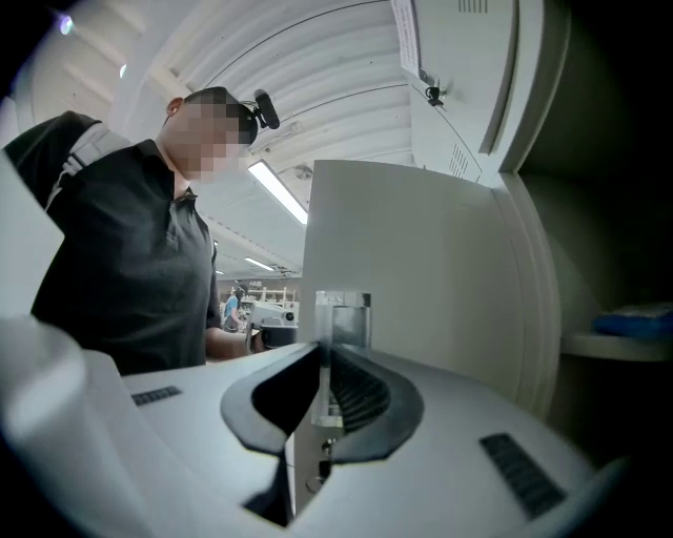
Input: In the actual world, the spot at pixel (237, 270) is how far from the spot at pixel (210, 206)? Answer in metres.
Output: Roughly 3.190 metres.
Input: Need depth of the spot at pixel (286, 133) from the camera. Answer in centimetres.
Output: The camera is 134.2 centimetres from the spot at pixel (286, 133).
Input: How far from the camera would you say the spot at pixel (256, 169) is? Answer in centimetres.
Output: Around 137.6 centimetres.
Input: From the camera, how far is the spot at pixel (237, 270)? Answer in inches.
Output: 202.8 inches or so.
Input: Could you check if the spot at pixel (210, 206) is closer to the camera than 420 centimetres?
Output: Yep.
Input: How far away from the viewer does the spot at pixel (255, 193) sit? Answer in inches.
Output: That's 88.3 inches.
